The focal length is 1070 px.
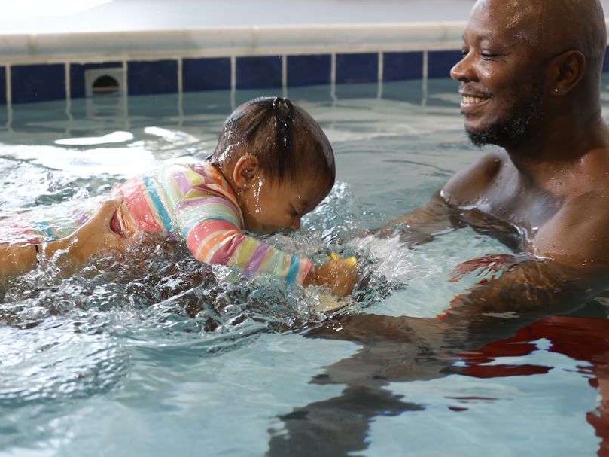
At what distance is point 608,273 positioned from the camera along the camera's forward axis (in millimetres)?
2483

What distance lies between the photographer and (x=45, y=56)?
522cm

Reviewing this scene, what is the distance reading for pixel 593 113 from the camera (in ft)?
8.58

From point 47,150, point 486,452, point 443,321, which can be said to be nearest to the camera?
point 486,452

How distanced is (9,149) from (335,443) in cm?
276

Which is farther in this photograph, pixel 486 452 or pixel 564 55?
pixel 564 55

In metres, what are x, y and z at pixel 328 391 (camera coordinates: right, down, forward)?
(0.05, 0.30, 2.02)

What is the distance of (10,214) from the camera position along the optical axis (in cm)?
282

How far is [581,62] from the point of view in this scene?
2.53 m

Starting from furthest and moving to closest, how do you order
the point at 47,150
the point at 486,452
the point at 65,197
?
the point at 47,150, the point at 65,197, the point at 486,452

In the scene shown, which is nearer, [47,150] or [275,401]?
[275,401]

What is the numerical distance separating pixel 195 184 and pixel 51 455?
82 cm

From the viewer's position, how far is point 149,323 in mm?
2280

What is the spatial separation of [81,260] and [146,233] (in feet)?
0.51

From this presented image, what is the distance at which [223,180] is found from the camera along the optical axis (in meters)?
2.52

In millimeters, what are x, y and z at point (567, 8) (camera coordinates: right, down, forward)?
(631, -526, 2523)

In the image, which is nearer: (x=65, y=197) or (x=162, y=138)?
(x=65, y=197)

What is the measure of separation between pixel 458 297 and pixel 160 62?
11.3 feet

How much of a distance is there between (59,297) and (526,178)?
1.24 m

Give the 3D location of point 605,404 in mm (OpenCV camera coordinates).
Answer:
(550, 320, 1978)

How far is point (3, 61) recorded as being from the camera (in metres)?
5.10

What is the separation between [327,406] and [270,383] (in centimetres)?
15

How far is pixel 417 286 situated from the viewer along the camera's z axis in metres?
2.58
